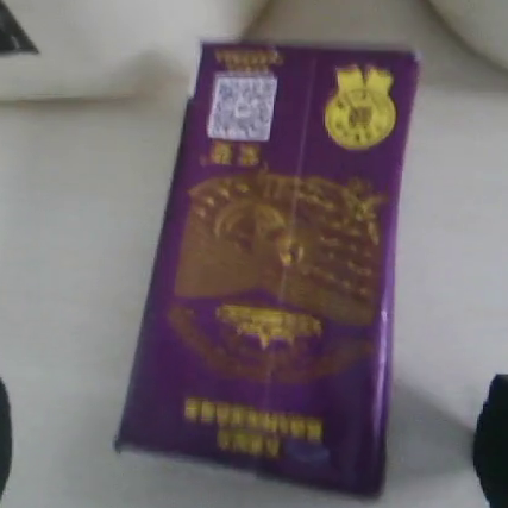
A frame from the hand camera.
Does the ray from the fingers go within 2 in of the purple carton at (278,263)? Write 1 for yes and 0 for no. 1
